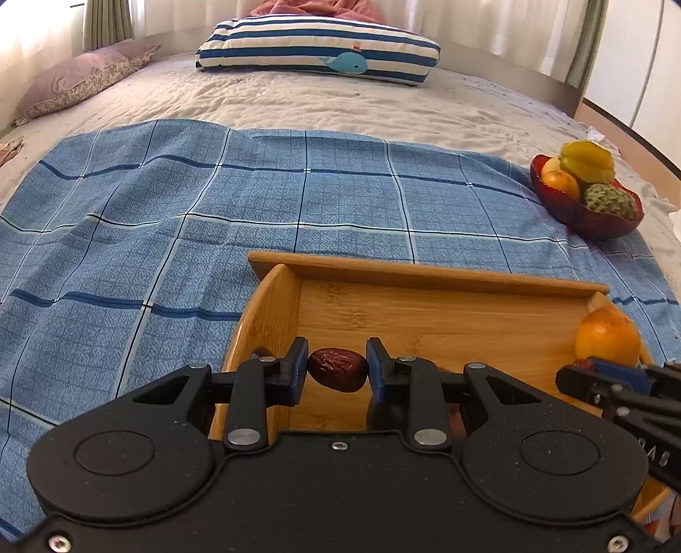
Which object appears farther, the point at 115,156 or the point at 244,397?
the point at 115,156

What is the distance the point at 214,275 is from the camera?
0.24 meters

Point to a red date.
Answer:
(339, 369)

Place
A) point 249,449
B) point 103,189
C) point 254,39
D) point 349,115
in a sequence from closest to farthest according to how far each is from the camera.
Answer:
1. point 249,449
2. point 103,189
3. point 349,115
4. point 254,39

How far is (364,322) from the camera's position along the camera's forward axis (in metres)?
0.23

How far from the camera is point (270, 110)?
0.54m

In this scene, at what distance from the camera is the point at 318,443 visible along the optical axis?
6.0 centimetres

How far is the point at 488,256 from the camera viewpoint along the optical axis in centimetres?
30.9

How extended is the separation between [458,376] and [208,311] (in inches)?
7.29

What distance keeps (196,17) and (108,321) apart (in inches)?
58.11

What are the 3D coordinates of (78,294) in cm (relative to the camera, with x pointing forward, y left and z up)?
(19.9, 21.9, -2.2)

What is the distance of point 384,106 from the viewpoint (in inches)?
24.41

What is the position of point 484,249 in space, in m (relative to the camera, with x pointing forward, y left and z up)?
(0.315, -0.155, 0.020)

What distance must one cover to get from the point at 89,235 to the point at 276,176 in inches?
8.80

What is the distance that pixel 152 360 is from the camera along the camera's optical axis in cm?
18.5

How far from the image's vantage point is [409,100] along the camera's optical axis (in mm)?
692

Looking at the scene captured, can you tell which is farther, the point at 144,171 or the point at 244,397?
the point at 144,171

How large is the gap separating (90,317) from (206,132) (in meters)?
0.29
